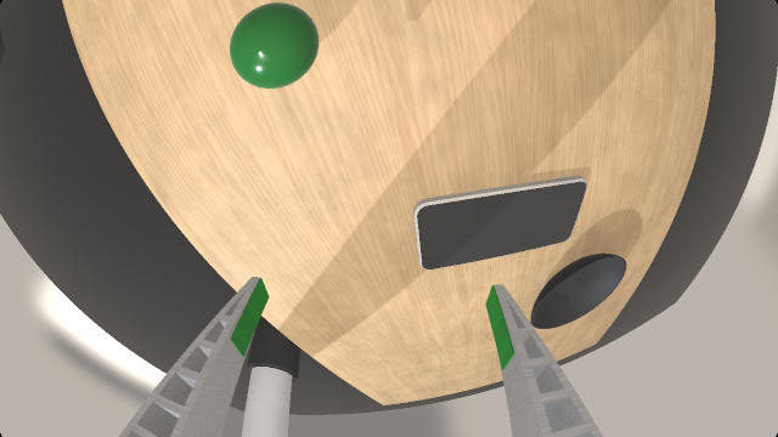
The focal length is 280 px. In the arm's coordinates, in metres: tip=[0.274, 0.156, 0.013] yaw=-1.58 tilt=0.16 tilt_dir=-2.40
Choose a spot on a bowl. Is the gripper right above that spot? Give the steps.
Bowl: pixel (578, 290)
Going straight down, the gripper lands at: (369, 184)
Gap right in the image ≈ 0.282 m
Gap up in the image ≈ -0.178 m
Image right, in the arm's axes = (cos(yaw), sin(yaw)) = (cos(-1.58), sin(-1.58)) = (-0.009, -1.000)
Image up, in the arm's axes = (-sin(yaw), cos(yaw)) = (1.000, -0.009)
Move = gap right × image right + gap up × image up = 0.282 × (-0.009, -1.000) + (-0.178) × (1.000, -0.009) = (-0.181, -0.280) m
Goal = tip + move = (0.274, 0.156) + (-0.181, -0.280) = (0.093, -0.124) m
Length of the move = √((-0.181)² + (-0.280)²) = 0.333 m
Lined up (within 0.02 m)? 0.333 ≥ 0.02, so no
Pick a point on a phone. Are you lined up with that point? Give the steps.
Phone: pixel (496, 221)
Going straight down, the gripper lands at: (369, 184)
Gap right in the image ≈ 0.103 m
Gap up in the image ≈ -0.035 m
Image right, in the arm's axes = (cos(yaw), sin(yaw)) = (cos(-1.58), sin(-1.58)) = (-0.009, -1.000)
Image up, in the arm's axes = (-sin(yaw), cos(yaw)) = (1.000, -0.009)
Move = gap right × image right + gap up × image up = 0.103 × (-0.009, -1.000) + (-0.035) × (1.000, -0.009) = (-0.036, -0.103) m
Goal = tip + move = (0.274, 0.156) + (-0.036, -0.103) = (0.238, 0.053) m
Length of the move = √((-0.036)² + (-0.103)²) = 0.109 m
Lined up (within 0.02 m)? 0.109 ≥ 0.02, so no
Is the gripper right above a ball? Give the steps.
Ball: pixel (274, 45)
Going straight down, the gripper lands at: (369, 184)
Gap right in the image ≈ -0.038 m
Gap up in the image ≈ 0.103 m
Image right, in the arm's axes = (cos(yaw), sin(yaw)) = (cos(-1.58), sin(-1.58)) = (-0.009, -1.000)
Image up, in the arm's axes = (-sin(yaw), cos(yaw)) = (1.000, -0.009)
Move = gap right × image right + gap up × image up = -0.038 × (-0.009, -1.000) + 0.103 × (1.000, -0.009) = (0.103, 0.037) m
Goal = tip + move = (0.274, 0.156) + (0.103, 0.037) = (0.377, 0.193) m
Length of the move = √(0.103² + 0.037²) = 0.109 m
Lined up (within 0.02 m)? 0.109 ≥ 0.02, so no
